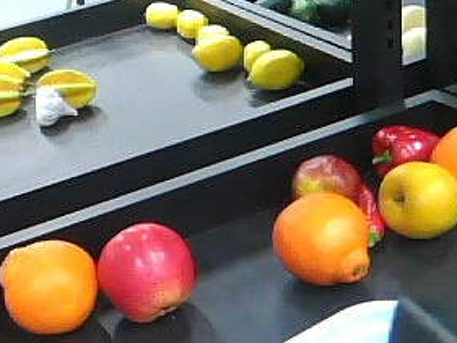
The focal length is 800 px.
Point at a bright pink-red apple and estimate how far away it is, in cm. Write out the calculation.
Location: (145, 265)
Opposite edges: (109, 300), (184, 240)
Span in the image = √((184 - 109)² + (300 - 240)²) = 96 px
True span ≈ 9.2 cm
Depth = focal length · true span / span in the image = 800 · 9.2 / 96 = 76.7 cm
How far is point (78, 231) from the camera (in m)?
0.858
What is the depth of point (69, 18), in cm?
159.7
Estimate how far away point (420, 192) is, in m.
0.808
